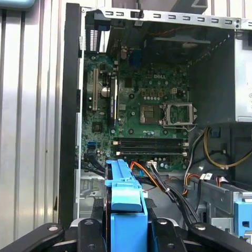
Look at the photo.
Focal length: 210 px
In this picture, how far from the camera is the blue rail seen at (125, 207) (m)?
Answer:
0.117
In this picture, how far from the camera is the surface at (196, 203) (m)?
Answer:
0.398
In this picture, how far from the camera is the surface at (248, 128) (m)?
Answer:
0.428
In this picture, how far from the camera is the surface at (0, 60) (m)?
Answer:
0.424
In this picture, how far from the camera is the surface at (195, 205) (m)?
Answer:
0.400
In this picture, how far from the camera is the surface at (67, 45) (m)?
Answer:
0.275
